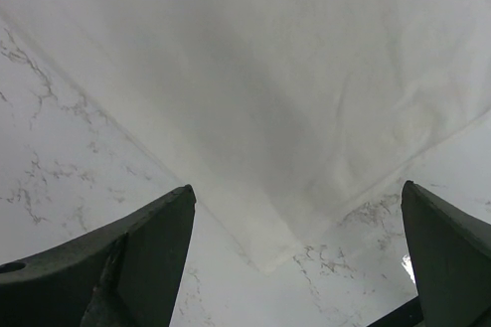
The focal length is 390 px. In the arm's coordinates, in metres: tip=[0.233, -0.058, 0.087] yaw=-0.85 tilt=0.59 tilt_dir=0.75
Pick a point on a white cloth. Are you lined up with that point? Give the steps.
White cloth: at (285, 50)
Spot straight below the gripper: (301, 139)
Gap right in the picture ≈ -0.008 m
Gap up in the picture ≈ 0.050 m
Picture right, in the arm's axes = (cos(yaw), sin(yaw)) = (cos(-0.85), sin(-0.85)) = (0.660, -0.751)
Picture up, in the arm's axes = (-sin(yaw), cos(yaw)) = (0.751, 0.660)
Move = gap right × picture right + gap up × picture up = -0.008 × (0.660, -0.751) + 0.050 × (0.751, 0.660) = (0.032, 0.039) m
New position = tip + move = (0.233, -0.058) + (0.032, 0.039) = (0.265, -0.019) m
Length of the move = √(0.032² + 0.039²) = 0.050 m
Lined up (within 0.02 m)? 0.050 ≥ 0.02, so no
